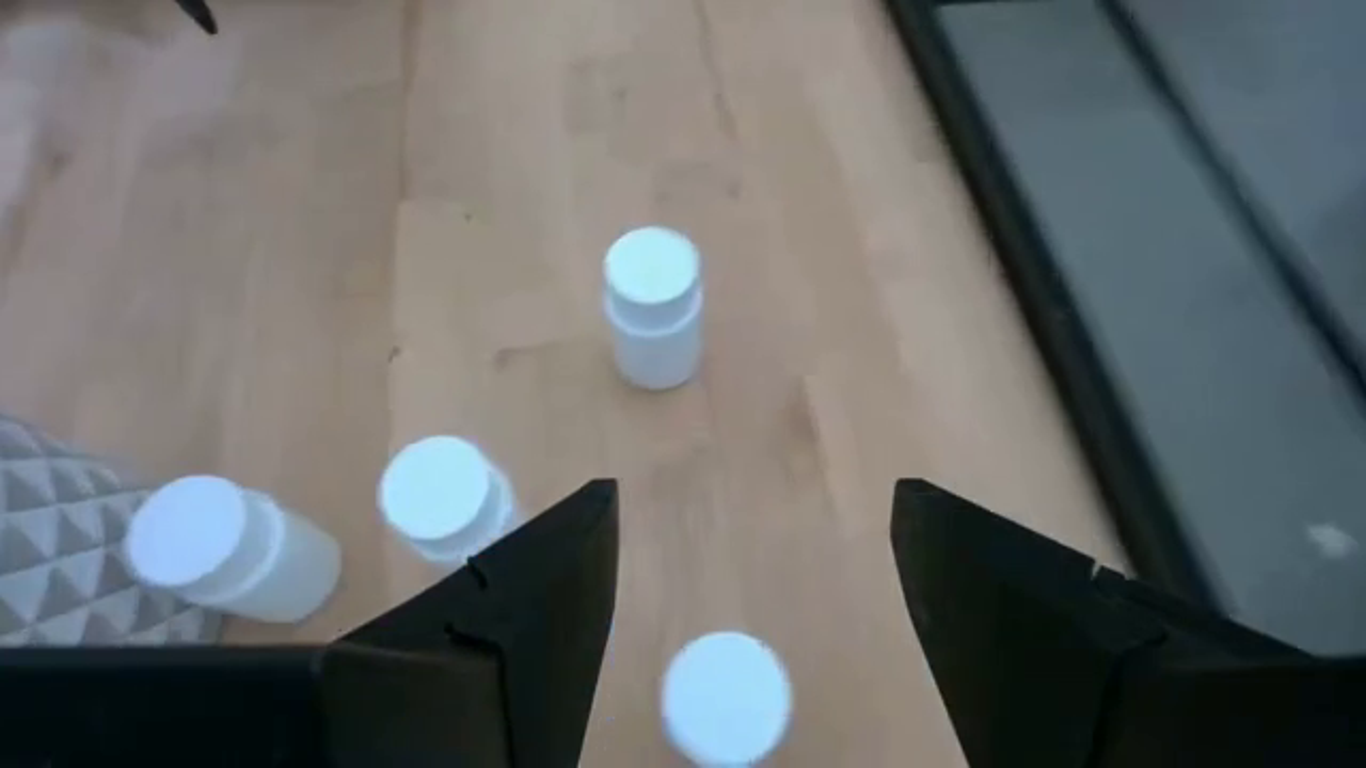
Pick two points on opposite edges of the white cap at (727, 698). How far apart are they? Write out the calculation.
Physical size ≈ 3.9 cm
Endpoints: (662, 698), (790, 698)
Size in the image = 790 − 662 = 128 px
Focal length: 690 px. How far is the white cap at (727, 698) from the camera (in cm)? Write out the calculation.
Depth = focal length × physical size / size in the image = 690 × 3.9 / 128 = 21.0 cm
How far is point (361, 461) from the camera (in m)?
0.321
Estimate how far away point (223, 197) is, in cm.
38.4
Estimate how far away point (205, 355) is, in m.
0.342
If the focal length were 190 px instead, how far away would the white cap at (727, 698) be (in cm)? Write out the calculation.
Depth = focal length × physical size / size in the image = 190 × 3.9 / 128 = 5.8 cm
